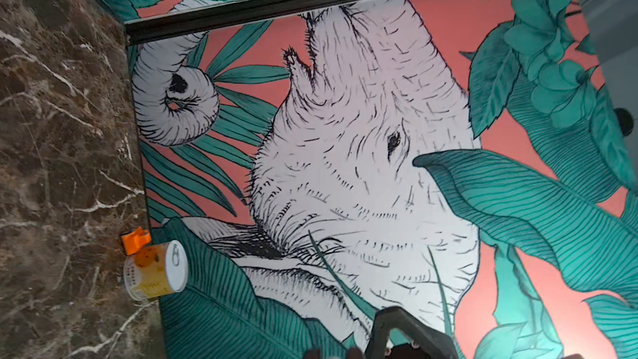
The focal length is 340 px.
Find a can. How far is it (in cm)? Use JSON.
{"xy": [156, 268], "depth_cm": 50.4}
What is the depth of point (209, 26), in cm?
71.8
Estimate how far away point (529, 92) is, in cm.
71.3
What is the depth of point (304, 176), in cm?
69.7
